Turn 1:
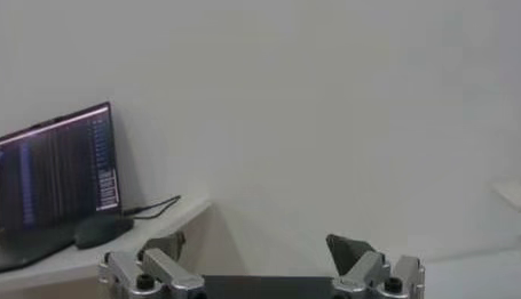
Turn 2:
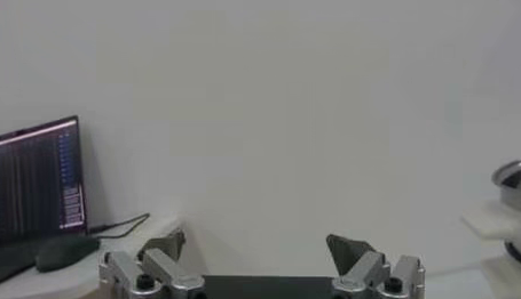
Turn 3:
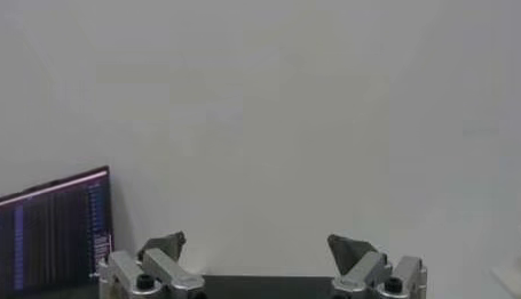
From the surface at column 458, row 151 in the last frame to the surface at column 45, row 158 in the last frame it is 87.4cm.
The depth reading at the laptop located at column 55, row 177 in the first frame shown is 82.4cm.
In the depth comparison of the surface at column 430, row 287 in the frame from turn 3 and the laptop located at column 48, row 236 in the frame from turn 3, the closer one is the surface at column 430, row 287 in the frame from turn 3.
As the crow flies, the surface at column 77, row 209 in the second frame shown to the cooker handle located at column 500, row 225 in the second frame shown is 71.0cm.
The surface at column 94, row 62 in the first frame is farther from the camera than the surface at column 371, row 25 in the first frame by 14.8cm.
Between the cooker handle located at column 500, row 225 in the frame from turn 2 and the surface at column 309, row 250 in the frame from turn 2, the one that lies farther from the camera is the surface at column 309, row 250 in the frame from turn 2.
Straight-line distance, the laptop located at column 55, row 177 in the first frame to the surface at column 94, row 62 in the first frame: 27.1cm.
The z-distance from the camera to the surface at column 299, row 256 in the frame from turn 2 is 72.5cm.
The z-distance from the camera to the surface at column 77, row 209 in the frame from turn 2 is 74.2cm.
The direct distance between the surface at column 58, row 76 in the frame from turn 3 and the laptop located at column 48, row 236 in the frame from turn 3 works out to 36.9cm.
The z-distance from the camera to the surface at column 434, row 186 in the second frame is 67.3cm.
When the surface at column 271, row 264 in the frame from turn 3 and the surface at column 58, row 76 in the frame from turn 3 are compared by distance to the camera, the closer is the surface at column 271, row 264 in the frame from turn 3.
